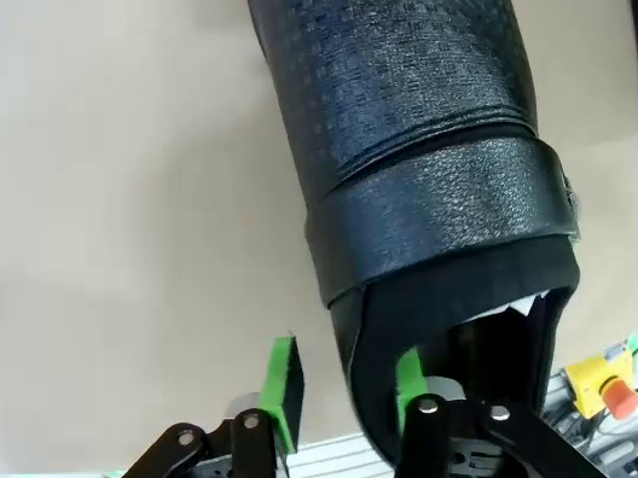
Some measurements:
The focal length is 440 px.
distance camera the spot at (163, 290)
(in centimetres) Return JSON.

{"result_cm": 18.6}

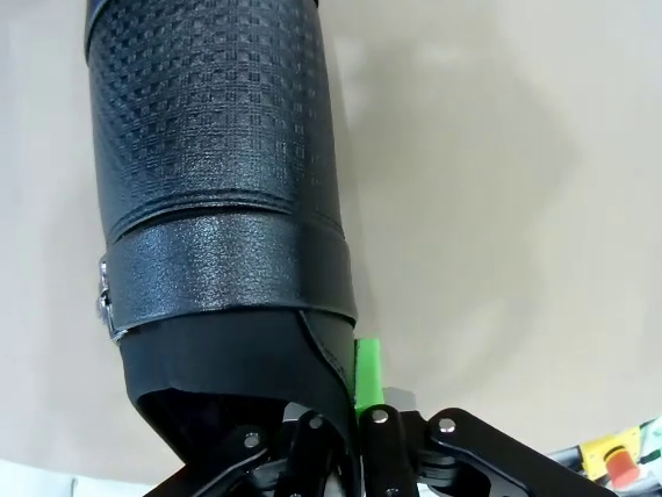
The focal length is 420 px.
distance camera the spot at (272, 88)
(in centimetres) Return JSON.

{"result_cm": 10.2}

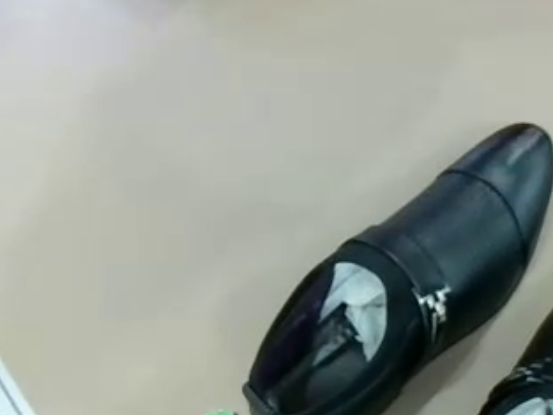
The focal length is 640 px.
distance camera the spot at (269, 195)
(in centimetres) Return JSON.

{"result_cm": 51.3}

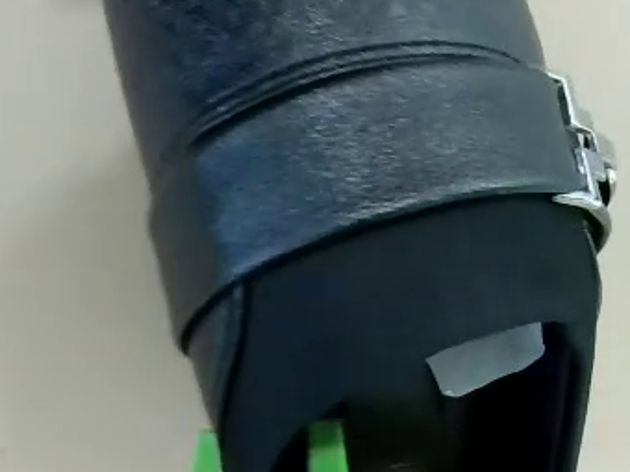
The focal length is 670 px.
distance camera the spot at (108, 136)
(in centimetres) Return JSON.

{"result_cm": 16.2}

